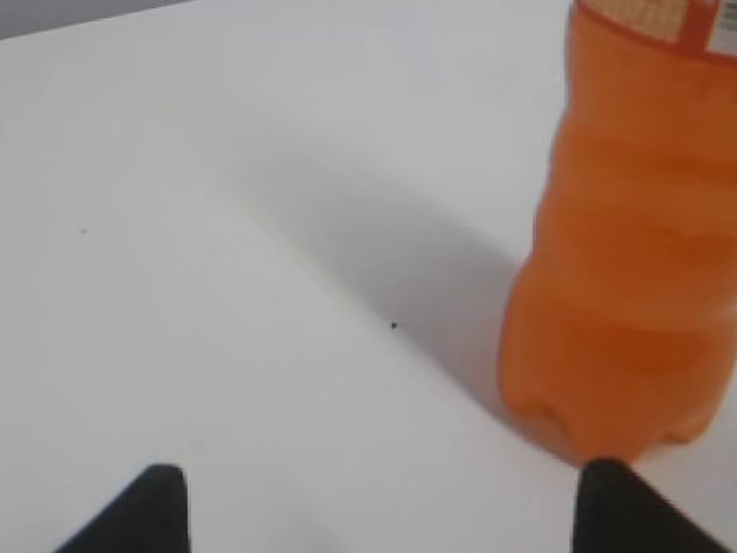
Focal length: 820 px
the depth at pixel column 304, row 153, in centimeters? 40.8
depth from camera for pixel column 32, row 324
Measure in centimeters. 30.2
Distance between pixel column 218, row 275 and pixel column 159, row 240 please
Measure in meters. 0.033
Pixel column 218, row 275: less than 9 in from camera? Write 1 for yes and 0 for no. 0
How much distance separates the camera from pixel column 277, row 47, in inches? 19.2
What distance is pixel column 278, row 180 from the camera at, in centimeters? 38.9
